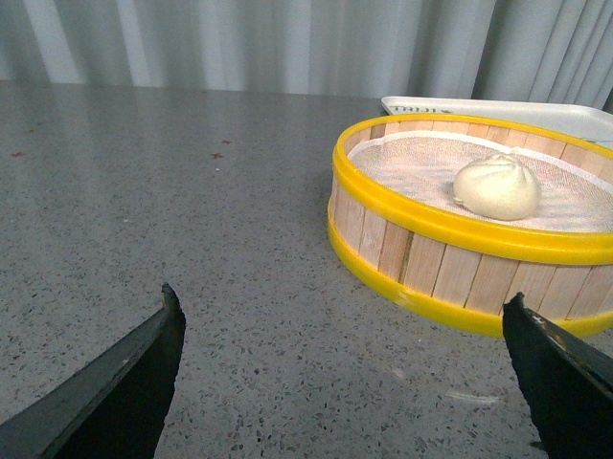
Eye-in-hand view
> To slide the yellow-rimmed wooden steamer basket located at 450,259 away from the centre of the photo, which side of it should you push on, left or right?
Left
> Moving sideways, through which edge could the creamy-white bun leave the frame only after the longer trip: right or left?
Left
